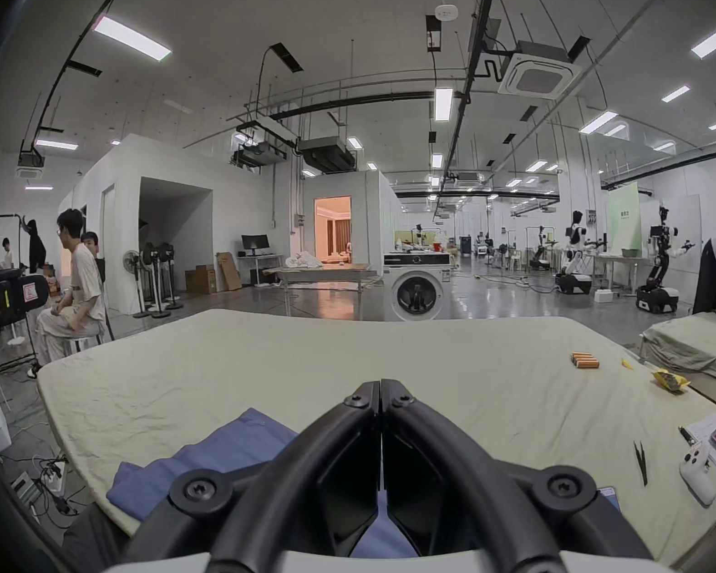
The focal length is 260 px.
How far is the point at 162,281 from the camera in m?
4.31

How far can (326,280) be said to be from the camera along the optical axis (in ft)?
7.83

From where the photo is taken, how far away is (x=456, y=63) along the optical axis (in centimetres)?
421.5

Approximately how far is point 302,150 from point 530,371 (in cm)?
653.7

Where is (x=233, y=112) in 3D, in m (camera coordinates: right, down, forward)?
(-3.990, -5.212, 6.219)

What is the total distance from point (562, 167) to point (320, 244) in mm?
7532

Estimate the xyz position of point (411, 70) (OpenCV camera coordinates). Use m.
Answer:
(1.128, -5.049, 4.562)

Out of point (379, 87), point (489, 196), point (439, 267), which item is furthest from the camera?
point (489, 196)

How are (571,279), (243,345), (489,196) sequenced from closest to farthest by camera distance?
(243,345) < (571,279) < (489,196)

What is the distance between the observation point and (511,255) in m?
7.18

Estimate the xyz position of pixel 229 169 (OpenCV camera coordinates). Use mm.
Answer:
(-3236, -2812, 5489)

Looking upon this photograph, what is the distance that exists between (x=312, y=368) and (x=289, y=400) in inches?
6.83

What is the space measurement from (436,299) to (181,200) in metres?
6.43

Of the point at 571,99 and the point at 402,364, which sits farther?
the point at 571,99

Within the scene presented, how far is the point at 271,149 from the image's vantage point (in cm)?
585.5

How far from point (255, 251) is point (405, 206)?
16.457ft

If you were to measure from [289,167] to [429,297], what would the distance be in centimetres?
614.6

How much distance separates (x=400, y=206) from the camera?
26.587 ft

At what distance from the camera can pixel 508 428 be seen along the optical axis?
1.313 feet

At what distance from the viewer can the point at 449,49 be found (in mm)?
3782

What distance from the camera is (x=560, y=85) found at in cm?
210.0

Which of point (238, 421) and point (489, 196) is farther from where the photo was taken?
point (489, 196)

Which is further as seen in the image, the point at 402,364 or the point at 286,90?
the point at 286,90
